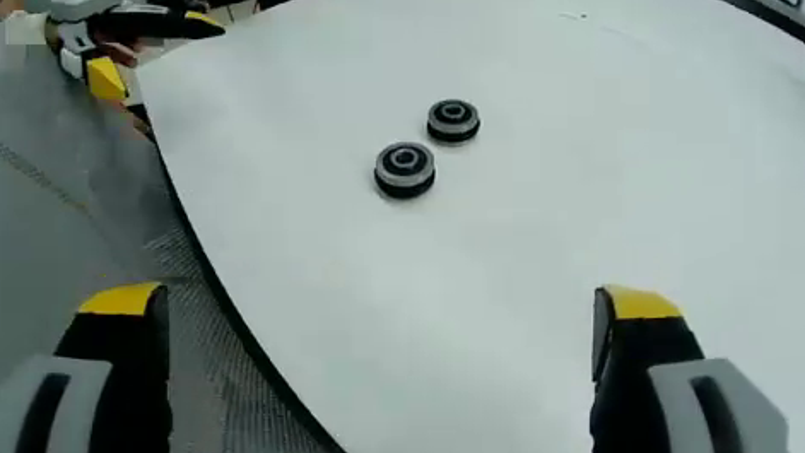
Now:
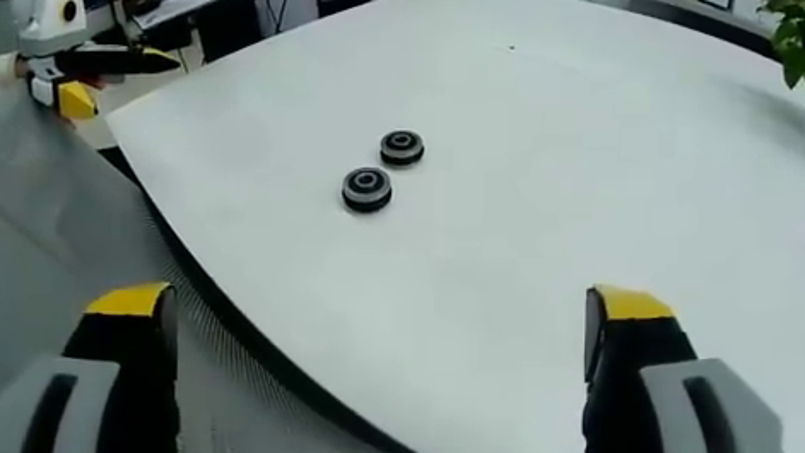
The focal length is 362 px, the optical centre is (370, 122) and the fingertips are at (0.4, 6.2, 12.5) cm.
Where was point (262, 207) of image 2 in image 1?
[285, 182]
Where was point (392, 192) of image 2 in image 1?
[435, 174]
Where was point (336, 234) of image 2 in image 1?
[366, 218]
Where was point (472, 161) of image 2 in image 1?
[531, 141]
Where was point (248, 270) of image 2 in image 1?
[259, 256]
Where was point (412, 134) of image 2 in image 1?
[467, 105]
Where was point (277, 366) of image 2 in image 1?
[269, 371]
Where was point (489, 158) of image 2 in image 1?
[551, 138]
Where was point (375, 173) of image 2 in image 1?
[416, 150]
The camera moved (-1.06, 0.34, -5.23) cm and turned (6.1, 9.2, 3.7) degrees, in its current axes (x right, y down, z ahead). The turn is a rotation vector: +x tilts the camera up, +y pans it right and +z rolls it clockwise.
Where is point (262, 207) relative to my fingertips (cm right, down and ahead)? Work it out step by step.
Match in image 1: (285, 182)
Lens distortion: too large to triangulate
Depth ~ 31.6 cm
Right of the camera ~ -9.9 cm
Down from the camera ~ 7.9 cm
From the fingertips = (right, down, depth) - fingertips = (-9.9, 7.9, 31.6) - (0.4, 6.2, 12.5) = (-10.3, 1.7, 19.1) cm
Between the fingers? no
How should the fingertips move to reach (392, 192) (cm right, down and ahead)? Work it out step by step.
Match in image 1: (435, 174)
Lens distortion: small
With the camera's turn undone = (435, 174) rotated by (-6.1, -9.2, -3.7) degrees = (381, 210)
Shift in y = 210 - 192 = 18 px
Pixels from centre = 210 - 122 = 88 px
Depth = (focal length * move down - pixels from centre * move ahead) / shift = (362 * 0.34 - 88 * (-5.23)) / 18 = (123.08 - (-460.24)) / 18 = 583.32 / 18 = 32.4 cm
Right of the camera = (x - centre x) * depth / focal length = (392 - 370) * 32.4 / 362 = 2.0 cm
Down from the camera = (y - centre y) * depth / focal length = (192 - 122) * 32.4 / 362 = 6.3 cm
From the fingertips = (right, down, depth) - fingertips = (2.0, 6.3, 32.4) - (0.4, 6.2, 12.5) = (1.6, 0.1, 19.9) cm
Between the fingers? no
